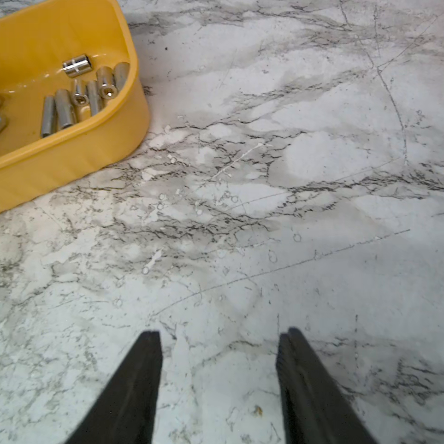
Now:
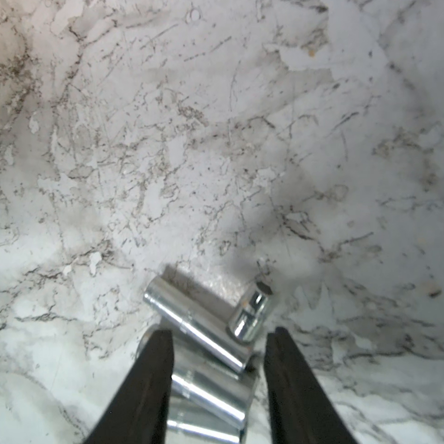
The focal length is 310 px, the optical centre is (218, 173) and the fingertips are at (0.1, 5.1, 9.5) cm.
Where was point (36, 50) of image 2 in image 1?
[25, 265]
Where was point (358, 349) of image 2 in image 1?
out of view
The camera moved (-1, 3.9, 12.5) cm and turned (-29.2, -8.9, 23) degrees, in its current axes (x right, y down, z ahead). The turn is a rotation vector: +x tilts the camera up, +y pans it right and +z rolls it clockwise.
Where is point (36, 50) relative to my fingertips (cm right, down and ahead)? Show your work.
Same point in image 1: (25, 265)
Lens distortion: small, but non-square pixels can throw off triangulation
Depth by eye ≈ 15.4 cm
Right of the camera ≈ -9.1 cm
Down from the camera ≈ -5.7 cm
Offset = (right, down, depth) - fingertips = (-9.1, -5.7, 15.4) - (0.1, 5.1, 9.5) = (-9.2, -10.8, 5.9) cm
Between the fingers? no
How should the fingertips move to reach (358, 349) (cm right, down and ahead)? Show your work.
Same point in image 1: out of view, so can't triangulate
Depth by eye ≈ 10.9 cm
Right of the camera ≈ 4.9 cm
Down from the camera ≈ 5.8 cm
Offset = (right, down, depth) - fingertips = (4.9, 5.8, 10.9) - (0.1, 5.1, 9.5) = (4.8, 0.7, 1.4) cm
Between the fingers? maybe
